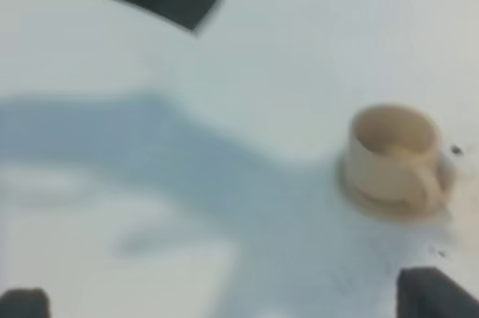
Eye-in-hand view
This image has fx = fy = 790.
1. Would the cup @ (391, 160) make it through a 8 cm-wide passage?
yes
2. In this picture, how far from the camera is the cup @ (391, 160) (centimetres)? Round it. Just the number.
46
